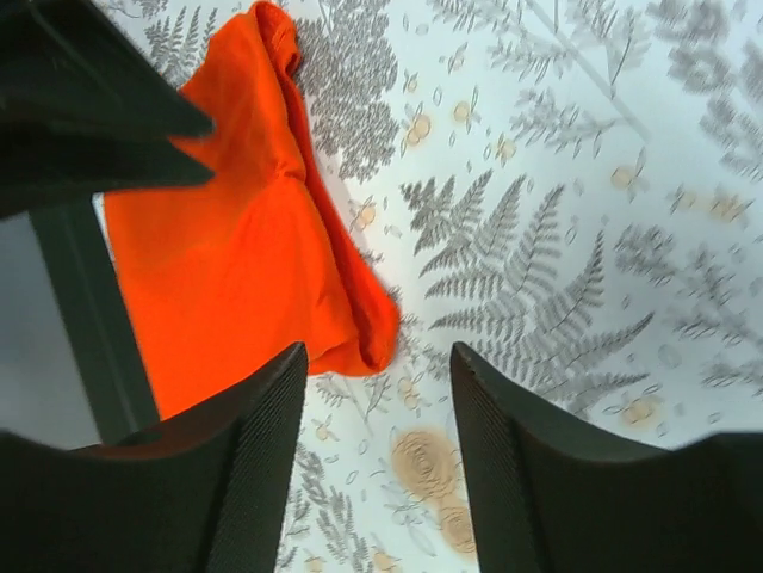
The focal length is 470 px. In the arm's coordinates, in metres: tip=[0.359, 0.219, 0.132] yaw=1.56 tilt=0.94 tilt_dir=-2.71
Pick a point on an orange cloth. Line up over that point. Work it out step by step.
Orange cloth: pixel (242, 265)
Spot straight below the gripper: (491, 318)
Gap right in the picture ≈ -0.152 m
Gap up in the picture ≈ 0.028 m
Picture right, in the arm's axes = (cos(yaw), sin(yaw)) = (cos(1.56), sin(1.56)) = (0.011, 1.000)
Picture up, in the arm's axes = (-sin(yaw), cos(yaw)) = (-1.000, 0.011)
Move = gap right × picture right + gap up × picture up = -0.152 × (0.011, 1.000) + 0.028 × (-1.000, 0.011) = (-0.030, -0.152) m
Goal = tip + move = (0.359, 0.219) + (-0.030, -0.152) = (0.329, 0.067) m
Distance to move = √((-0.030)² + (-0.152)²) = 0.155 m
Already lined up (within 0.02 m)? 0.155 ≥ 0.02, so no
